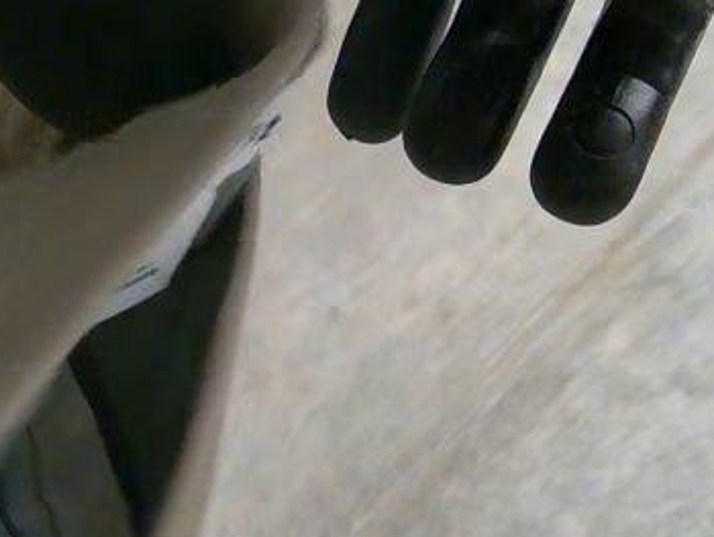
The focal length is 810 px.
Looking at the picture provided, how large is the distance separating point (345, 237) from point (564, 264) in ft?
0.611

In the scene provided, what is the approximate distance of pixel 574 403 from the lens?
613mm

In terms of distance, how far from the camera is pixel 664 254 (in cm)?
64.9

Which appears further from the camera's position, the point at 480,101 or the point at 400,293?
the point at 400,293

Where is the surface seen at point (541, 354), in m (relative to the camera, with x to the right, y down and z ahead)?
(0.143, 0.065, 0.633)

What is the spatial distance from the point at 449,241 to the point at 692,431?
235 mm

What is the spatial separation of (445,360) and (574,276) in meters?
0.125

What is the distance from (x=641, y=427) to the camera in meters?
0.596

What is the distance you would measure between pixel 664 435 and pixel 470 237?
214 mm

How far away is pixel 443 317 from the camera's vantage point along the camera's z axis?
0.661 m

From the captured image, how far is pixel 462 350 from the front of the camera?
2.120ft

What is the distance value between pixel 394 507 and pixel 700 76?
0.460m

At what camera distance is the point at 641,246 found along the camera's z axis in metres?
0.656

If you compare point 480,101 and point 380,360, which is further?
point 380,360

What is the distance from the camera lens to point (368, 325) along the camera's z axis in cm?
67.1

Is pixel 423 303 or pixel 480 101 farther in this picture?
pixel 423 303

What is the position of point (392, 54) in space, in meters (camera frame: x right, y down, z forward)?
(0.006, -0.035, 0.130)

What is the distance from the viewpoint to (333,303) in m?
0.685

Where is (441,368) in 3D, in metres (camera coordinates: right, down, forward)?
(0.066, 0.078, 0.643)

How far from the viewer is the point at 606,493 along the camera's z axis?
1.908ft

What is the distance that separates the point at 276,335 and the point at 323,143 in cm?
19.4
